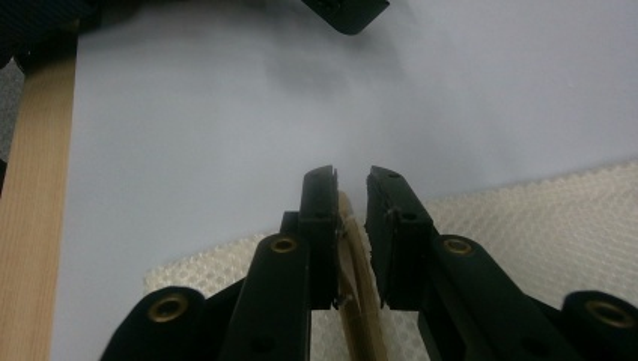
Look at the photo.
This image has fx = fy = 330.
The point at (42,140) is how far from the camera (inches)? Tell me briefly. Answer: About 7 in.
Compute the depth of the point at (217,38) in camera coordinates. In inches, please. Tell me briefly. Answer: Approximately 8 in.
Camera distance of the point at (68,194) (inches)? Tell me briefly. Answer: Maybe 6 in.
Estimate how far the point at (267,248) lies from the point at (518,20) in the physical scene. In inches, please. Tell me briefly. Answer: Just about 8 in.
farther from camera: the point at (267,248) than the point at (593,77)? Reply YES or NO. Answer: NO
Now find how far the point at (42,140) is from the point at (364,18). In inches, please. Tell me briefly. Answer: Best guess: 8 in.
How far into the scene is the point at (518,20), counting from the camera (inches)? Tell me briefly. Answer: Depth: 8 in.
